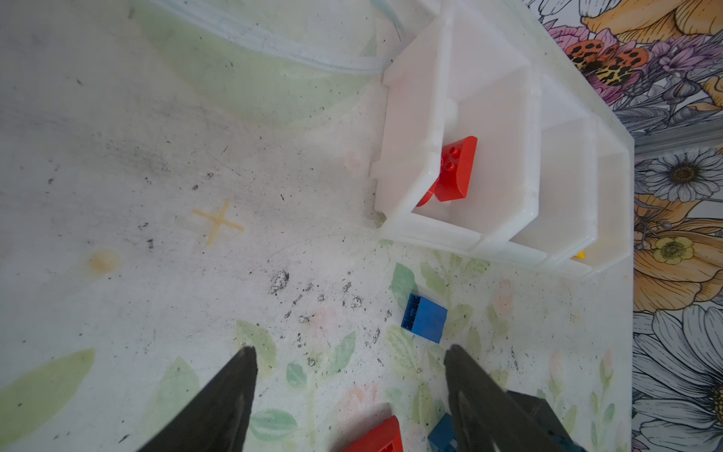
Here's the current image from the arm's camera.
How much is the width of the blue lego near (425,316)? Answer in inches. 1.5 inches
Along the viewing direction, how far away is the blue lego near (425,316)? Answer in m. 0.232 meters
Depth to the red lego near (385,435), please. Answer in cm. 20.5 centimeters
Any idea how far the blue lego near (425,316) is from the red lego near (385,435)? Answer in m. 0.094 meters
